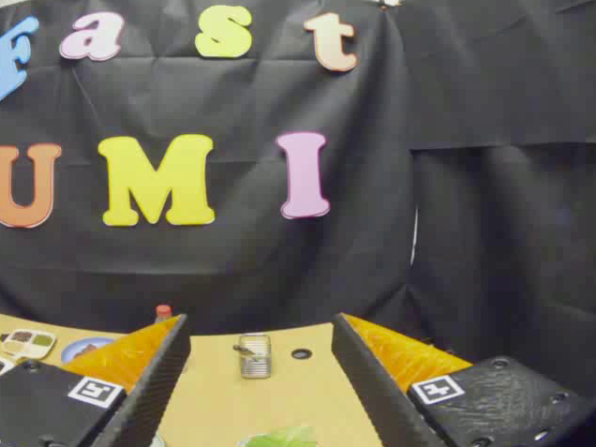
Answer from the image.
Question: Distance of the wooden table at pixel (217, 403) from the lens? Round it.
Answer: 52 cm

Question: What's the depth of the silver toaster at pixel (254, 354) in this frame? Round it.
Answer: 63 cm

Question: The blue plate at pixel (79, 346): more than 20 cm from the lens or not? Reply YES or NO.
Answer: YES

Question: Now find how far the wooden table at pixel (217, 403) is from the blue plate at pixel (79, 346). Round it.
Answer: 43 cm

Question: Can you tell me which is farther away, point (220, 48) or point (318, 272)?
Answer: point (318, 272)

